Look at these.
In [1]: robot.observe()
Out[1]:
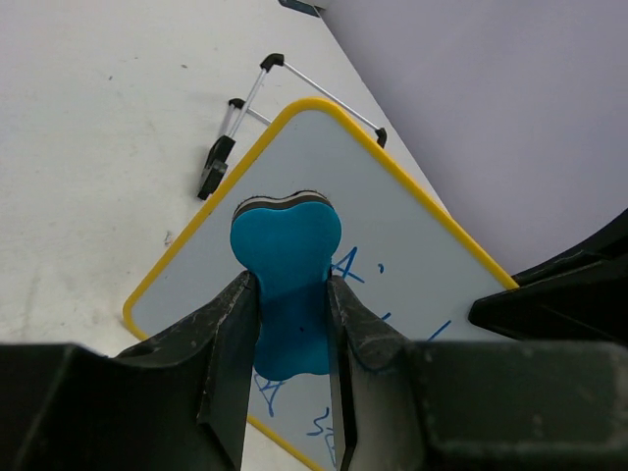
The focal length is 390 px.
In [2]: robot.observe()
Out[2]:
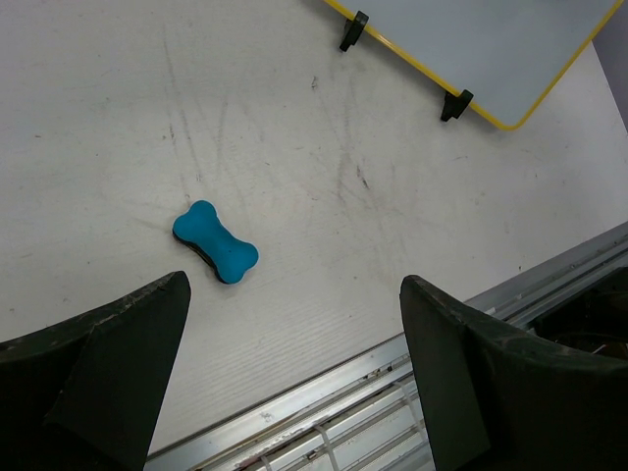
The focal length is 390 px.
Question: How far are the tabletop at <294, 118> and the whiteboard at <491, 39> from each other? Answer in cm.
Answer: 24.3

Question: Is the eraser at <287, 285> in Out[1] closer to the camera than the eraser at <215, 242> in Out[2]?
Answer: Yes.

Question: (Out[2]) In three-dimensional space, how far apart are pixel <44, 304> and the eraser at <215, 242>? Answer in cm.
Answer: 13.4

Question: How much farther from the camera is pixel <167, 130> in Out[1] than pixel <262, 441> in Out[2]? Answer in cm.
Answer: 5.5

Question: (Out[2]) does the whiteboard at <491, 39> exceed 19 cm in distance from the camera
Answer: Yes.

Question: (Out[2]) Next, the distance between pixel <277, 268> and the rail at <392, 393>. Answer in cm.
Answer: 17.0

